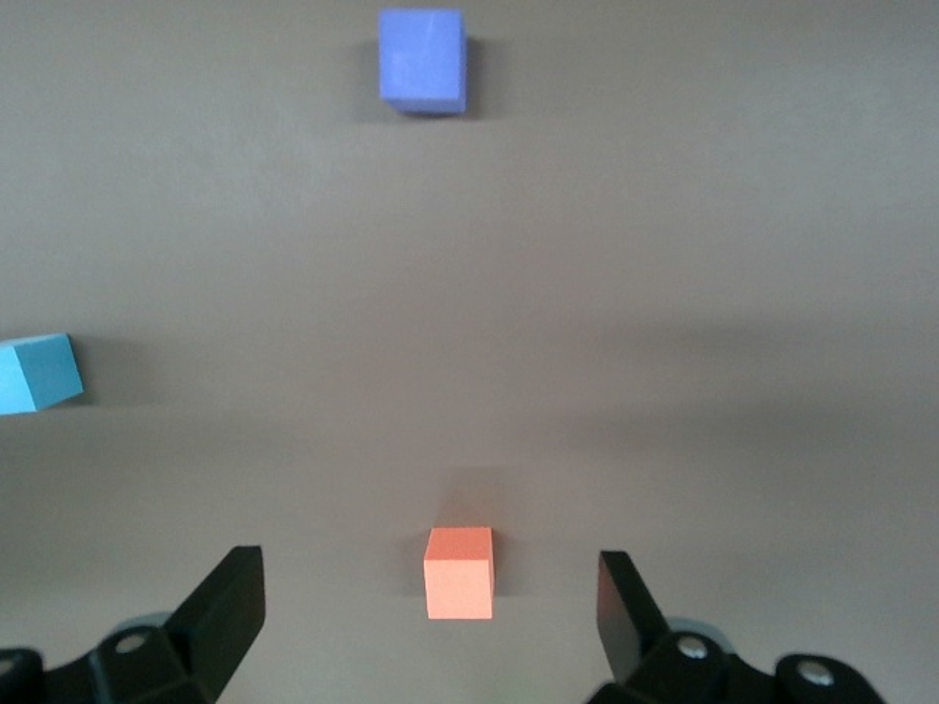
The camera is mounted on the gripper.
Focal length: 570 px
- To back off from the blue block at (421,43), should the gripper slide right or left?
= right
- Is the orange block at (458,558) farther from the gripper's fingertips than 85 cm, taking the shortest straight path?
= No.
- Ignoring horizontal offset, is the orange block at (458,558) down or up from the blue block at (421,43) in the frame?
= down
